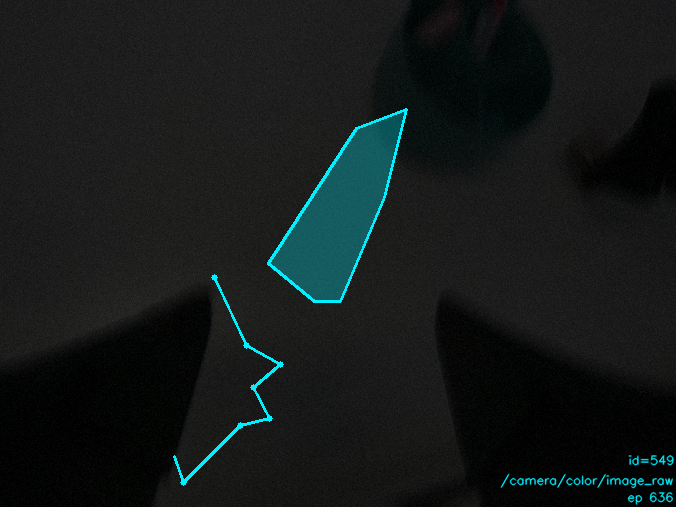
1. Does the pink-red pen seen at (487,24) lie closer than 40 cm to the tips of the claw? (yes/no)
Yes
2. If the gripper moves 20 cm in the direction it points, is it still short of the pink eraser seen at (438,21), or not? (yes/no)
Yes
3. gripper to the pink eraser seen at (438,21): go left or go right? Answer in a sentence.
Horizontally, the pink eraser seen at (438,21) is offset from the gripper to the right.
